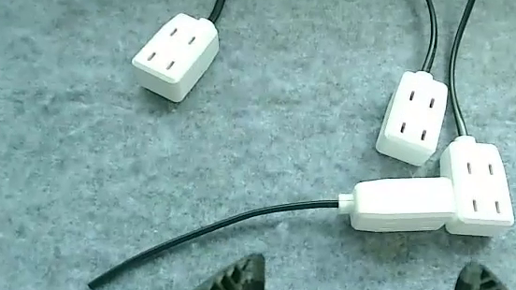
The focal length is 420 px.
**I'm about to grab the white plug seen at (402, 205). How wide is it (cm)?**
Looks like 2.8 centimeters.

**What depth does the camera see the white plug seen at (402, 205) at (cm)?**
The camera is 20.7 centimeters from the white plug seen at (402, 205).

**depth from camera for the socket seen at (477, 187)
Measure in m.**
Maybe 0.218 meters.

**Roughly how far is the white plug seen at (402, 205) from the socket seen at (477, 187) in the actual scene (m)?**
Roughly 0.043 meters in a straight line.

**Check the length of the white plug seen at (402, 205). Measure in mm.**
It comes to about 56 millimeters.

